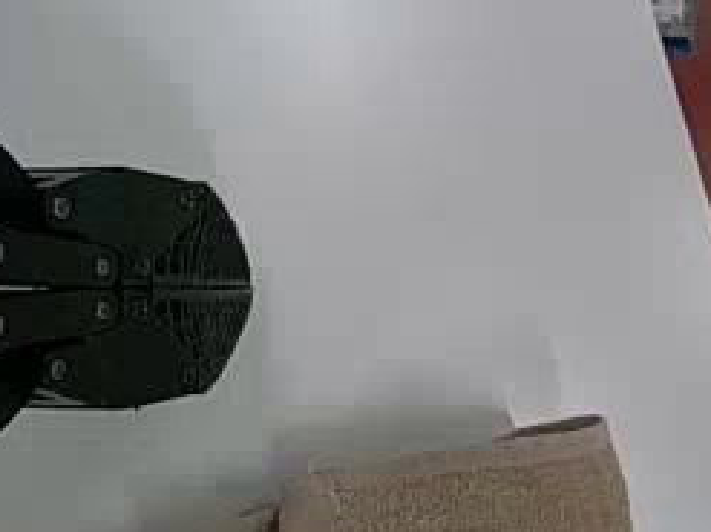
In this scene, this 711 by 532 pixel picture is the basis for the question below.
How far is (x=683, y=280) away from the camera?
0.377 meters

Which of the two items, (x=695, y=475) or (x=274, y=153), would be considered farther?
(x=695, y=475)

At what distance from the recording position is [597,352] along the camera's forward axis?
328mm

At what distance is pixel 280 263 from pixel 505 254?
0.118m

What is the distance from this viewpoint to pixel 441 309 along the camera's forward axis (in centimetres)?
27.7

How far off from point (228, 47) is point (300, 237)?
7.4cm

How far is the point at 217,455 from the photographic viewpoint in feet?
0.723

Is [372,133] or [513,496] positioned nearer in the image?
[513,496]

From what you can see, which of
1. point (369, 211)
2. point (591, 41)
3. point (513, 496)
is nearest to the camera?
point (513, 496)

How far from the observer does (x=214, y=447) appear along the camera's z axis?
8.66 inches

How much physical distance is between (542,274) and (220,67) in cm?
18.0

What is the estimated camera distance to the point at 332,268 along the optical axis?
0.252m

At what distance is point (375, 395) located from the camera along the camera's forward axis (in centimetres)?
25.4

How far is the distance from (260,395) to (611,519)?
0.147 m

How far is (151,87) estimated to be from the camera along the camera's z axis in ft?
0.740

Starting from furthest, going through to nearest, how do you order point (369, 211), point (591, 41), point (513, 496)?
1. point (591, 41)
2. point (369, 211)
3. point (513, 496)

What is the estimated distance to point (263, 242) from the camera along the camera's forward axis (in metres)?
0.239

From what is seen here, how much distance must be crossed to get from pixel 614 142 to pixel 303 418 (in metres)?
0.249

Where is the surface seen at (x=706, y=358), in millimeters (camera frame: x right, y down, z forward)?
(232, 61, 381)

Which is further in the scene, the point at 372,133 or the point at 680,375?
the point at 680,375

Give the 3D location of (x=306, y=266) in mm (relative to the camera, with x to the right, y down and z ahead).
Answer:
(-18, 0, 247)

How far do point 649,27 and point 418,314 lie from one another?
27.2 cm

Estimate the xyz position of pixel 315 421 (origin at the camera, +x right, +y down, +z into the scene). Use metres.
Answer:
(-0.014, 0.059, 0.240)
